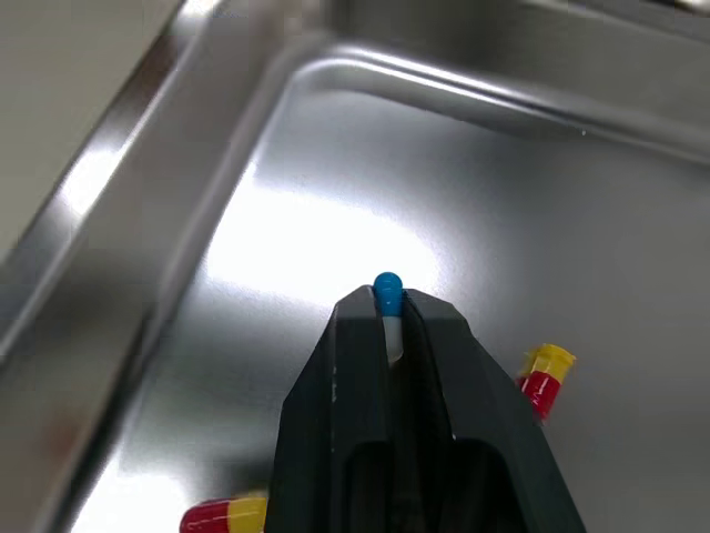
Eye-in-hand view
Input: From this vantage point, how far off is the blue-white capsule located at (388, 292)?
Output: approx. 10.4 cm
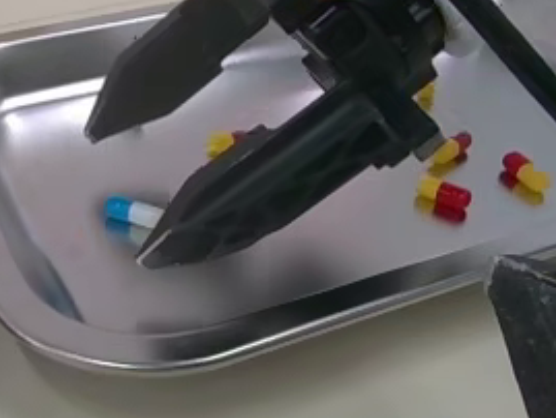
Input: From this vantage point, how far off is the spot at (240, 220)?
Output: approx. 21.4 cm
